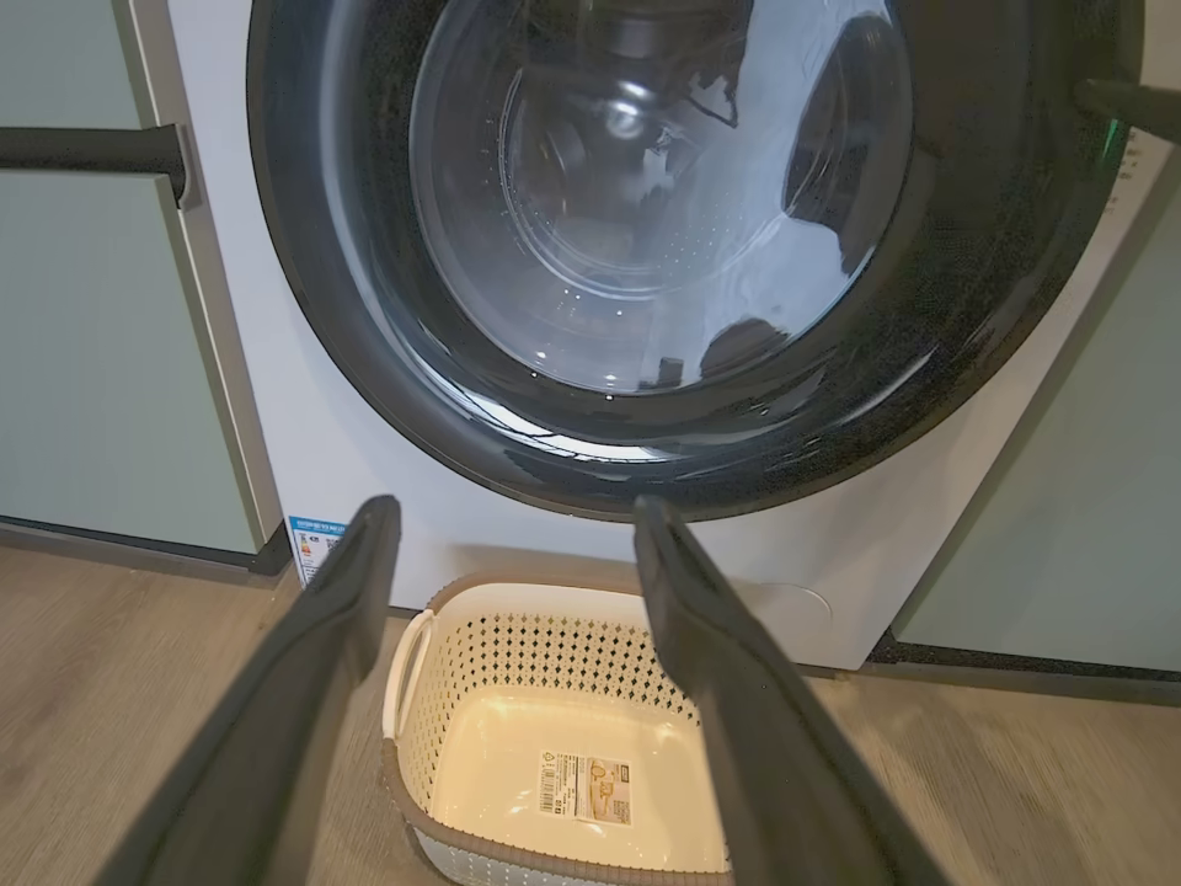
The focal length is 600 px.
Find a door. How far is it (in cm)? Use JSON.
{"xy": [978, 284], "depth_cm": 33.0}
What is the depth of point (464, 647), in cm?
54.8
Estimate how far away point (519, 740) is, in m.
0.554
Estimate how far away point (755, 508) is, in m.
0.433
